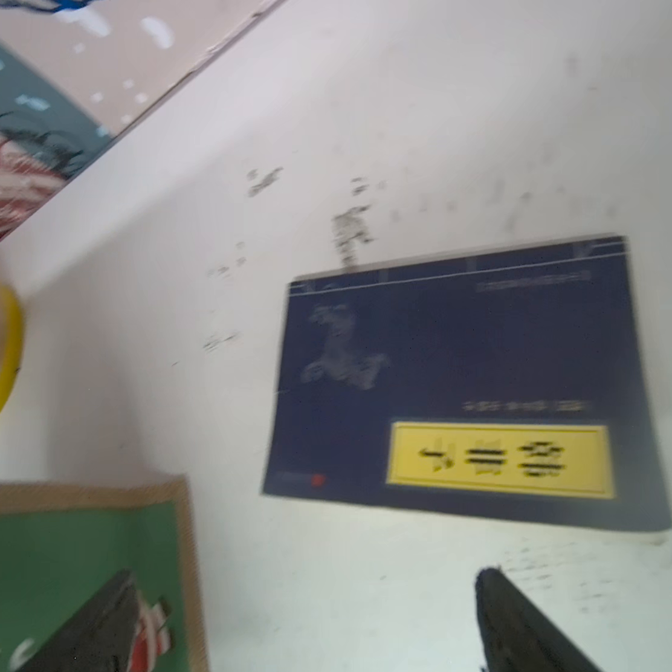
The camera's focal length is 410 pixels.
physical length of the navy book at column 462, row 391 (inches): 7
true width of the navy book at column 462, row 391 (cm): 13
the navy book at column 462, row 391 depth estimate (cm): 21
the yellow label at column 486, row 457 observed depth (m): 0.19
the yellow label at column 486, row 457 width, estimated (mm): 29
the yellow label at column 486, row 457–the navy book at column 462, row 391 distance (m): 0.03
